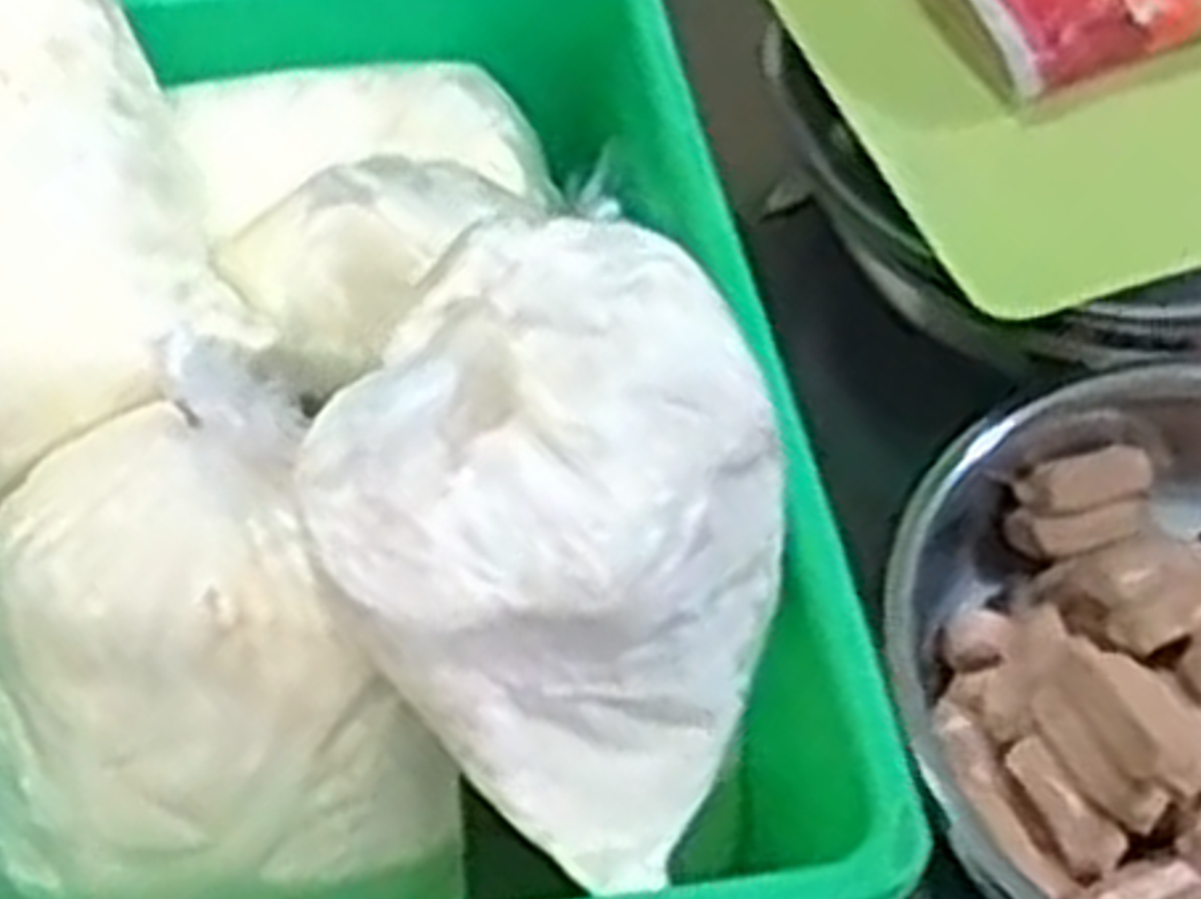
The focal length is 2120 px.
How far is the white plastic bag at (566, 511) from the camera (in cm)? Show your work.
Edges: (588, 213), (588, 895)
Actual span ≈ 18.7 cm
Span in the image = 895 − 213 = 682 px
Depth = focal length × actual span ÷ span in the image = 2120 × 18.7 ÷ 682 = 58.1 cm
